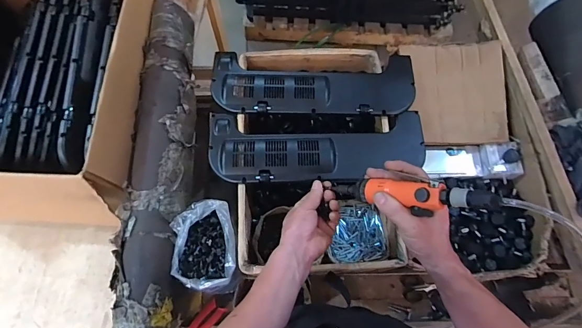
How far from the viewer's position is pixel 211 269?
71.0 centimetres

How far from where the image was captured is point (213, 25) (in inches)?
53.63

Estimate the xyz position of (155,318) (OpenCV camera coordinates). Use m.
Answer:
(-0.266, 0.303, 0.669)

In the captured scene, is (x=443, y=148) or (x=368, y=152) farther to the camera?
(x=443, y=148)

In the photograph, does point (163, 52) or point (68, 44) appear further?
point (163, 52)

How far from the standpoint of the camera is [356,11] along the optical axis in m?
1.75

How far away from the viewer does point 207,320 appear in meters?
0.83

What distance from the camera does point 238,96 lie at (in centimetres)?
79.3

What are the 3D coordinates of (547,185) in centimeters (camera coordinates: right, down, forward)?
(58.1, 4.9, 77.2)

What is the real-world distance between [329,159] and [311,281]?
0.978 feet

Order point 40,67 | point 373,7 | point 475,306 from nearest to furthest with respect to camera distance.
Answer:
point 475,306
point 40,67
point 373,7

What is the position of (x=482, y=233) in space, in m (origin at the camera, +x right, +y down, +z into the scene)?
(0.445, 0.162, 0.792)

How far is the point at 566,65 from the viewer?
0.85 m

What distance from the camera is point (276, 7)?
1.83 m

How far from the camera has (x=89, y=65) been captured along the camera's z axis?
0.73m

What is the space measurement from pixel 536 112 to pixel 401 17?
1182mm

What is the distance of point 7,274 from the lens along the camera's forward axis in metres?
0.86

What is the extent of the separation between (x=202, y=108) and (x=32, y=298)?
644mm

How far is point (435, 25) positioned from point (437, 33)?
0.161 ft

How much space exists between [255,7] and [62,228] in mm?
1385

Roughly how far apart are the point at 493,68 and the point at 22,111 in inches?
42.77

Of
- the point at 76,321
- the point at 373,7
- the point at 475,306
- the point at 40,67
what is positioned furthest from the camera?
the point at 373,7

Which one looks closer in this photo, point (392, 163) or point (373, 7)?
point (392, 163)
